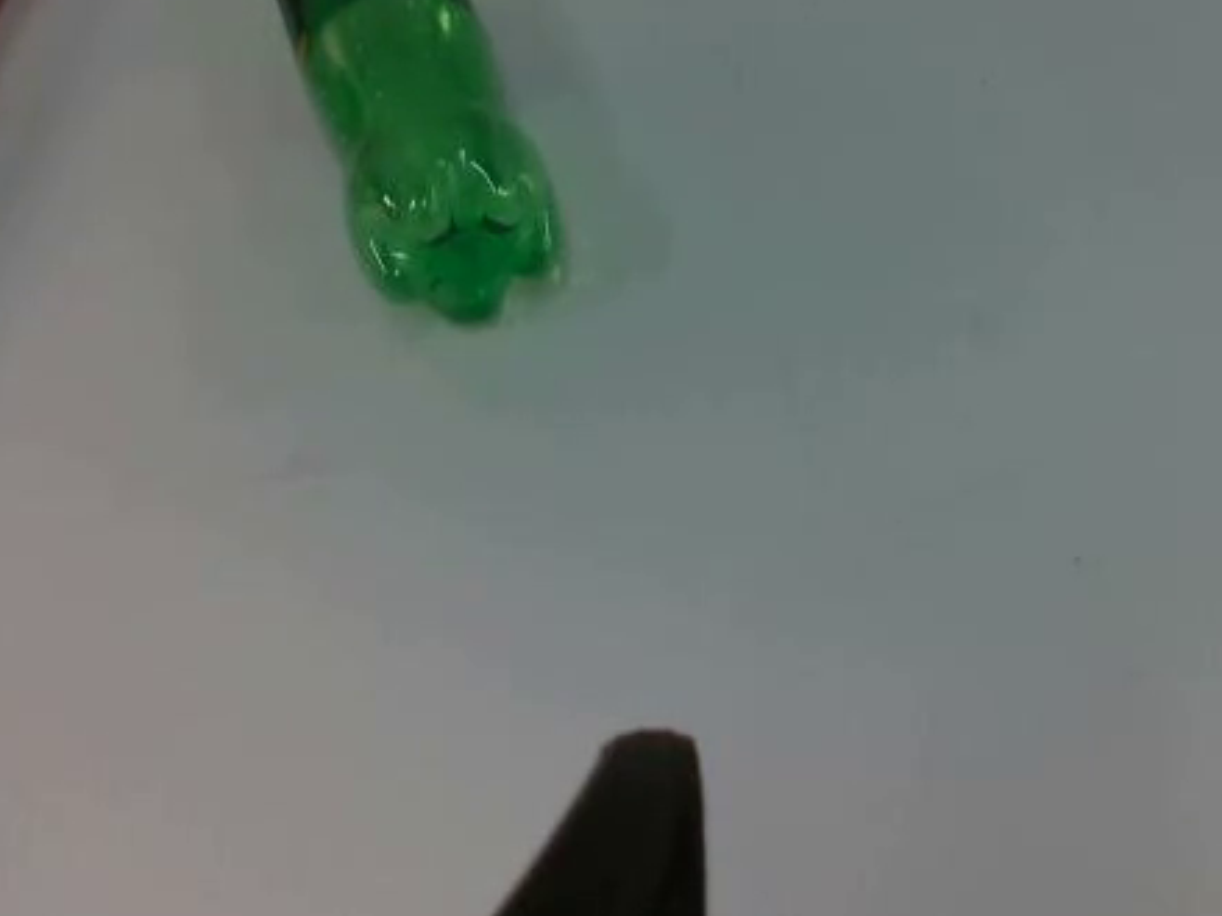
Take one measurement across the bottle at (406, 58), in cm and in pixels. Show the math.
True size ~ 5.7 cm
Opposite edges: (313, 98), (479, 27)
Size in pixels = sqrt((479 - 313)**2 + (98 - 27)**2) = 181 px
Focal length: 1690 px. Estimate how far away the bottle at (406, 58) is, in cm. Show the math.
Depth = focal length * true size / size in pixels = 1690 * 5.7 / 181 = 53.2 cm
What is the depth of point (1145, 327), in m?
0.518
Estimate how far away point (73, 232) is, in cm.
56.0
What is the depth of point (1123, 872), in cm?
40.9
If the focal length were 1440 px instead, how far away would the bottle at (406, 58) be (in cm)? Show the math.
Depth = focal length * true size / size in pixels = 1440 * 5.7 / 181 = 45.3 cm
